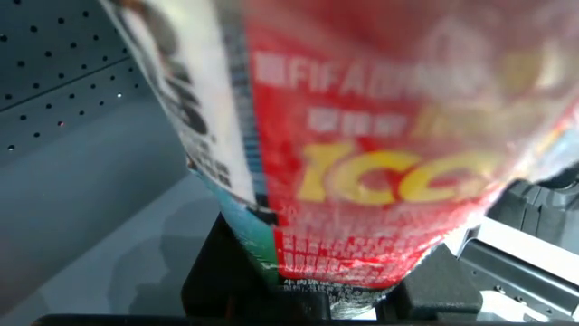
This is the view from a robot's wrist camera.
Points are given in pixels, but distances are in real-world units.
Q: Now find how far the spot at [479, 276] is from the spot at [109, 198]. Reply in plain English.
A: Straight-line distance, the spot at [109, 198] to the spot at [479, 276]: 46.1 centimeters.
Q: The spot at [479, 276] is how far from the camera? Answer in a sentence.
A: In camera coordinates, the spot at [479, 276] has a depth of 39.0 centimeters.
Q: I need to know if the spot at [46, 199] is closer than 12 centimeters to the camera. Yes or no?
A: no
Q: Between the spot at [521, 296] and the spot at [22, 257], which is further from where the shot was taken? Answer in a sentence.
A: Of the spot at [22, 257] and the spot at [521, 296], the one sitting further away is the spot at [521, 296].
Q: From where this photo was taken, how far away is the spot at [109, 198]? Tell me briefly.
A: The spot at [109, 198] sits 29.8 centimeters from the camera.
Q: quick q: the spot at [120, 229] under 68 centimeters from the cam? Yes or no?
A: yes
